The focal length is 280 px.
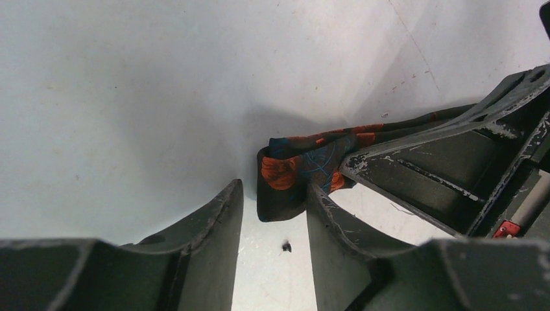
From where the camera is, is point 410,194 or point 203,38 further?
point 410,194

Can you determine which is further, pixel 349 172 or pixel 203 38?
pixel 349 172

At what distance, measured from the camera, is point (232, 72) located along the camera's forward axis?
139 millimetres

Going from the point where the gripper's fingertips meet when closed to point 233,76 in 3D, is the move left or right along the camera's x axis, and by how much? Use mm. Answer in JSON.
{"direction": "left", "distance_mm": 19}

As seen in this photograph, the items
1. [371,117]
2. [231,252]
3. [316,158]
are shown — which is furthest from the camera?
[371,117]

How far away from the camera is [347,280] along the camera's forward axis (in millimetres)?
63

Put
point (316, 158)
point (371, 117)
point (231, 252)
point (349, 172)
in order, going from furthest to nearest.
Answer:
point (371, 117)
point (349, 172)
point (316, 158)
point (231, 252)

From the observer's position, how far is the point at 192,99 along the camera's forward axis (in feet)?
0.428

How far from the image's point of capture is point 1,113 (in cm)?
9.5

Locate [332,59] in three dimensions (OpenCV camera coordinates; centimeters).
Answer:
(3.4, -6.0, 17.3)

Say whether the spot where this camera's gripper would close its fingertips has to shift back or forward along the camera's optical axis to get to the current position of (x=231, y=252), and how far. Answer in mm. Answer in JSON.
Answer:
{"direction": "back", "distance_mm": 41}

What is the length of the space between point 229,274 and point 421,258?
8.3 centimetres

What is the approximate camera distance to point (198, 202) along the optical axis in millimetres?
143

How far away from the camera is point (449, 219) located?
0.512 feet

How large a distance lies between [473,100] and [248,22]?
272mm

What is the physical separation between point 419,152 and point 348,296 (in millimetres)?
122

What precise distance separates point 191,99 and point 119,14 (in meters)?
0.042

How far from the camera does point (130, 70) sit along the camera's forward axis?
0.375 ft

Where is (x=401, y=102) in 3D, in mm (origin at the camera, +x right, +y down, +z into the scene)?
(100, -43, 222)

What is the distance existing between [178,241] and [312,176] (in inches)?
3.63

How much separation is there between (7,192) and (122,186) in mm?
37

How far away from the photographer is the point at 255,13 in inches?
5.48

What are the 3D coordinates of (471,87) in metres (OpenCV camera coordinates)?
(0.200, -0.071, 0.284)

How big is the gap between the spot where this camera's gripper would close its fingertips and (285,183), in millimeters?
9

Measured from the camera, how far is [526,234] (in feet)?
0.441

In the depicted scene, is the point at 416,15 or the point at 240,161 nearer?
the point at 240,161

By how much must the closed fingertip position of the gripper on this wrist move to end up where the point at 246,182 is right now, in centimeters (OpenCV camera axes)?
(-1.5, -0.3, 0.8)
